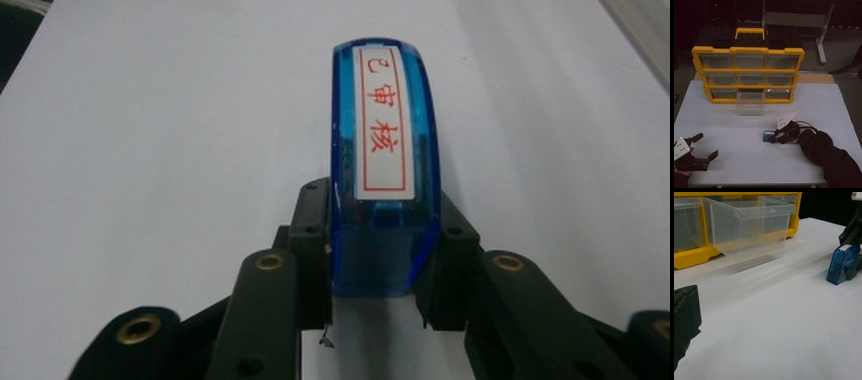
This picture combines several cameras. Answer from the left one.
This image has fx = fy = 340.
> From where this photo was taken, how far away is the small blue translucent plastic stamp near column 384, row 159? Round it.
0.07 m.
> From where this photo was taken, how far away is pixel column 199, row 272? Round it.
0.11 m.
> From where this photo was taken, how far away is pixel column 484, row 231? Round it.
0.11 m.
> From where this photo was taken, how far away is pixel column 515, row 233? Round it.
0.11 m.
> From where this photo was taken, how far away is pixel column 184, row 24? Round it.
0.18 m.
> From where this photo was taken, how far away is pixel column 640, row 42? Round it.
0.14 m.
